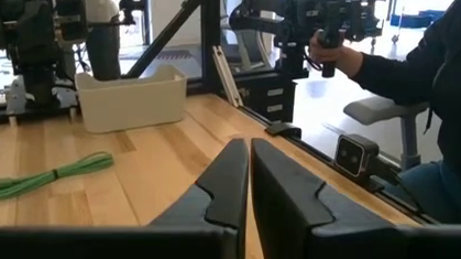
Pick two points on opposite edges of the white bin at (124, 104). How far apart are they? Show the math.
Actual size ~ 18.0 cm
Edges: (81, 104), (185, 94)
Size in pixels = sqrt((185 - 81)**2 + (104 - 94)**2) = 104 px
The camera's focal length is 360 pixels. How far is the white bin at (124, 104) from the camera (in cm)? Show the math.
Distance = focal length * actual size / size in pixels = 360 * 18.0 / 104 = 62.3 cm
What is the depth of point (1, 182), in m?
0.455
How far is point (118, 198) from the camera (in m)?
0.436
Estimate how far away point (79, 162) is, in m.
0.506
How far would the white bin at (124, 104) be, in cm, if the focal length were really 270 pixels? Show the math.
Distance = focal length * actual size / size in pixels = 270 * 18.0 / 104 = 46.7 cm
